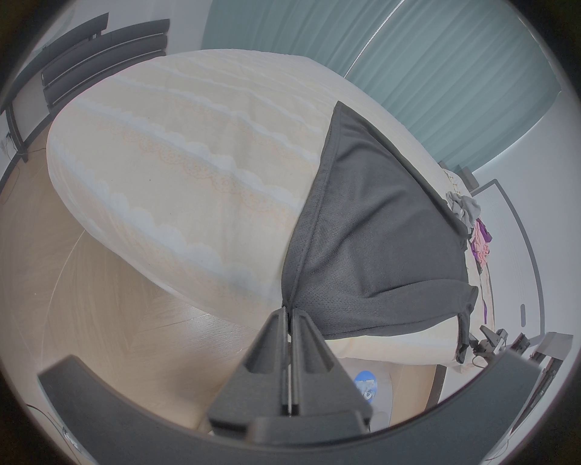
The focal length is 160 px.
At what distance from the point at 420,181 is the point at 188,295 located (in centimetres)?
46.2

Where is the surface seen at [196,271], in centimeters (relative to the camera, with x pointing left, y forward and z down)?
(6.6, 9.9, 2.7)

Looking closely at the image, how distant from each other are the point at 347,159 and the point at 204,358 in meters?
0.617

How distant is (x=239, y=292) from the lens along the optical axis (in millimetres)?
105

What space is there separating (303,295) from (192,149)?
0.157 meters

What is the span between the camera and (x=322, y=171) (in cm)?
17.0

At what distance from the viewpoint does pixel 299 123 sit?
207 millimetres

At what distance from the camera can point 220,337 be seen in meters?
0.409

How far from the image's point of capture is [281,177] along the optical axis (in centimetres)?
14.8

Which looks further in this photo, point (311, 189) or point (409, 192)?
point (409, 192)

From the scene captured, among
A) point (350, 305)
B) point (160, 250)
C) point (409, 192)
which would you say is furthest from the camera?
point (409, 192)

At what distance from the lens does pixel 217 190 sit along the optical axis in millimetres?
116

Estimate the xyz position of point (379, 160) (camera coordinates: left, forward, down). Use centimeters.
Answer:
(-15.9, 24.4, -12.8)

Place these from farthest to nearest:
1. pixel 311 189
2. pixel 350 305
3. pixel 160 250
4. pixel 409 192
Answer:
pixel 409 192 > pixel 311 189 > pixel 350 305 > pixel 160 250

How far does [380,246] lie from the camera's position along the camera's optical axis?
0.163m

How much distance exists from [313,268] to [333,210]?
63mm

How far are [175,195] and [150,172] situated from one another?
1.36 inches

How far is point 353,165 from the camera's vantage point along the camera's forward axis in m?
0.201

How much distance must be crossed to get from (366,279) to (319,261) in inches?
2.27

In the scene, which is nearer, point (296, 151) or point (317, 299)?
point (317, 299)

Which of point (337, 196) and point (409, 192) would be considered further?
point (409, 192)

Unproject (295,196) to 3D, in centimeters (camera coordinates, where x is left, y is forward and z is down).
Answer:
(-0.5, 14.5, -3.3)

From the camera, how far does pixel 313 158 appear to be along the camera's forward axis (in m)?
0.181
